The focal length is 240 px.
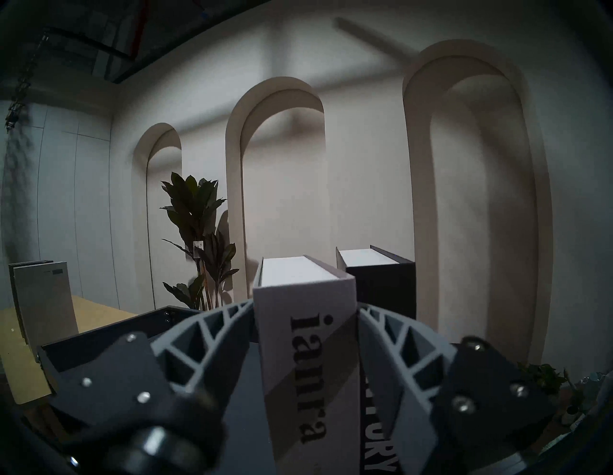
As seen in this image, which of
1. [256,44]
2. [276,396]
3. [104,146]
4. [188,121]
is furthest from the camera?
[104,146]

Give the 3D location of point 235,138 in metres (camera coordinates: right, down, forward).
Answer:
(-0.553, -0.818, 1.857)

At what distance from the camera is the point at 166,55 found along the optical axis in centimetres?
201.0

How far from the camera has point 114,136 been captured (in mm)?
2319

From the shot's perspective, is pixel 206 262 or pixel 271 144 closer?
pixel 206 262

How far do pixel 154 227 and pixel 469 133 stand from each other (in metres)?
2.89

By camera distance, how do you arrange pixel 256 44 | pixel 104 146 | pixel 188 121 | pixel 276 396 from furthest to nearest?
pixel 104 146 > pixel 188 121 > pixel 256 44 > pixel 276 396

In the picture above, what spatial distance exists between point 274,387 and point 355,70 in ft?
5.70

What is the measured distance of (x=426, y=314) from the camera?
1452 millimetres

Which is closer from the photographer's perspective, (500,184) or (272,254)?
(500,184)

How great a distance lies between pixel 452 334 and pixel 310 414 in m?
1.70

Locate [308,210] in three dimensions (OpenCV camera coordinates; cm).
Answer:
(3.8, -20.9, 172.8)

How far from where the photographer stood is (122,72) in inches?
87.69

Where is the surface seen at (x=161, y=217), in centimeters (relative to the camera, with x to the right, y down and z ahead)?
(-147.2, -22.4, 231.6)

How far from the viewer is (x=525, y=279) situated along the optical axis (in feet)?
3.99

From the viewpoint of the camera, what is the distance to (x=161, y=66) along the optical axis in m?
2.03

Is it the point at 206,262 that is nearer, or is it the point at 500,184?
the point at 500,184

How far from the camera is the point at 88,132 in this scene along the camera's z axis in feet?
6.74

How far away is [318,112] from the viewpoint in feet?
5.46

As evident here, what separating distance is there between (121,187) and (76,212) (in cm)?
52.8

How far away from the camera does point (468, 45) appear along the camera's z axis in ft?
3.73

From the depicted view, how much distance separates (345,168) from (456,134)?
742 mm

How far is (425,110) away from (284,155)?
1.04 meters
